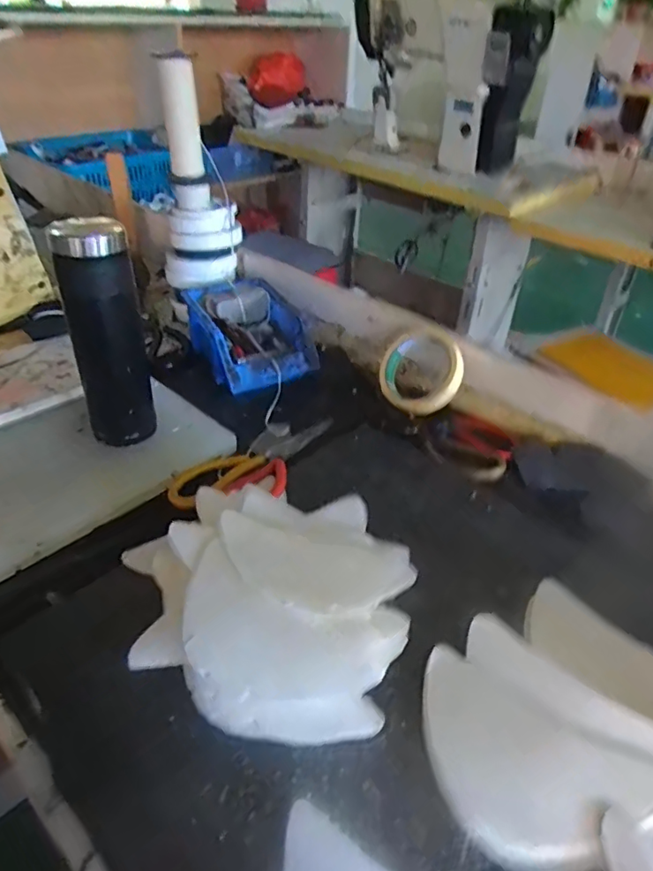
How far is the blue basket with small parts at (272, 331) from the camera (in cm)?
73.4
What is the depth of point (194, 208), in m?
0.69
